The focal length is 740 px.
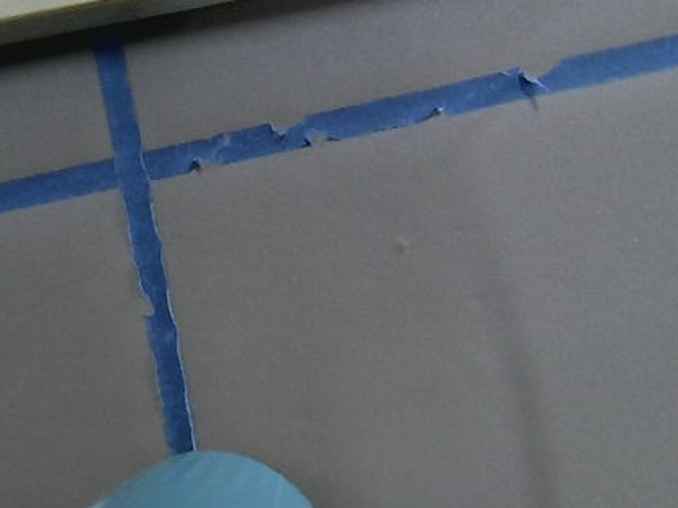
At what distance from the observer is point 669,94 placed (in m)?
0.24

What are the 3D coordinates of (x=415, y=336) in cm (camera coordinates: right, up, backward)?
(2.4, -2.6, -23.3)

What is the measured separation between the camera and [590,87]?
23.8cm

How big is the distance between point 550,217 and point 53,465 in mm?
175

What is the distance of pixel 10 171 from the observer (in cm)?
23.8

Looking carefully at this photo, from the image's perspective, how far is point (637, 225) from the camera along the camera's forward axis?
0.770 feet

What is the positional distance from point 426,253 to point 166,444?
102 mm

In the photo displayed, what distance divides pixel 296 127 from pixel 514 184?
70 mm

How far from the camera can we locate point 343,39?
24.0 centimetres

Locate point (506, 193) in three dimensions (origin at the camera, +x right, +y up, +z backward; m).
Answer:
(0.052, 0.018, -0.236)

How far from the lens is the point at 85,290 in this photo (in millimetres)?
235

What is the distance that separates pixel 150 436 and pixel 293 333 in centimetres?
5.7

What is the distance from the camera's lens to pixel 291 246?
23.5 centimetres

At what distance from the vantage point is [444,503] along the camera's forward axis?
0.23 m

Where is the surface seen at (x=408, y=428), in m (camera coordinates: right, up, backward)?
(0.022, -0.054, -0.231)

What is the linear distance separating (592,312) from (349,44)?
112 mm

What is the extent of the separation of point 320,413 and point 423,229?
0.07 meters

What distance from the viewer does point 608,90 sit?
0.24m
